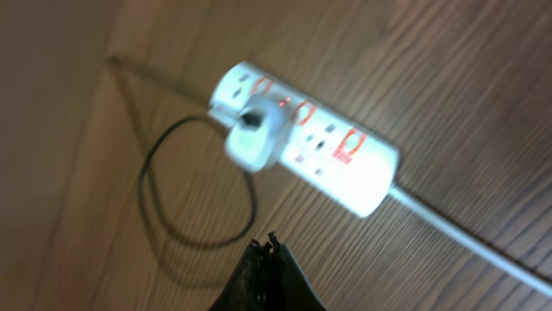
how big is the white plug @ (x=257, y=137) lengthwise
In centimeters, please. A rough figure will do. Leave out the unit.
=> 7
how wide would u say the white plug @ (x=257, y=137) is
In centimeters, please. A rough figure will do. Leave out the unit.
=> 5
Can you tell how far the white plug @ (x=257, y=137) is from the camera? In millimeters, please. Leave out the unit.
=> 254
